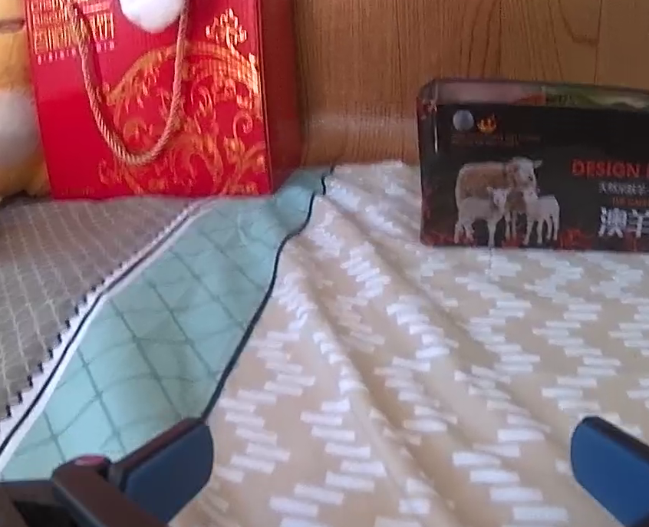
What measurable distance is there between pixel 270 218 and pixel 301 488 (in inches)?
8.74

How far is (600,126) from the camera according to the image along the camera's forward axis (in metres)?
0.269

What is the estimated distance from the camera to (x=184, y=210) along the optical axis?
38.8 cm

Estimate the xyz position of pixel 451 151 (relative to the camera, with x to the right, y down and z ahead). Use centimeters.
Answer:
(6.6, -6.0, 29.5)

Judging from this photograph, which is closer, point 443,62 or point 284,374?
point 284,374

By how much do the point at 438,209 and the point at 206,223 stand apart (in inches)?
5.85

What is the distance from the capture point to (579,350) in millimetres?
216

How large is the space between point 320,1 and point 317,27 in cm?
2.3

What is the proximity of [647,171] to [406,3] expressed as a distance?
265mm

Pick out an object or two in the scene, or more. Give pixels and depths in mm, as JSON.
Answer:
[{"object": "bed", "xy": [462, 361], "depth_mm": 214}]

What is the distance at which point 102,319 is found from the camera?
0.250 meters

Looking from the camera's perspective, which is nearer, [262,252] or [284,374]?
[284,374]

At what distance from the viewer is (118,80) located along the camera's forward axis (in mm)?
409

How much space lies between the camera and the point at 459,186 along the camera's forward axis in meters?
0.302

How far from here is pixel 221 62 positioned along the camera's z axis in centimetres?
39.2

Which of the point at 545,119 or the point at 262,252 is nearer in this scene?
the point at 545,119

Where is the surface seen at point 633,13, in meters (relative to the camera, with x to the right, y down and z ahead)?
(0.256, -0.219, 0.403)

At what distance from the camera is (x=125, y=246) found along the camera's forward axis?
343mm
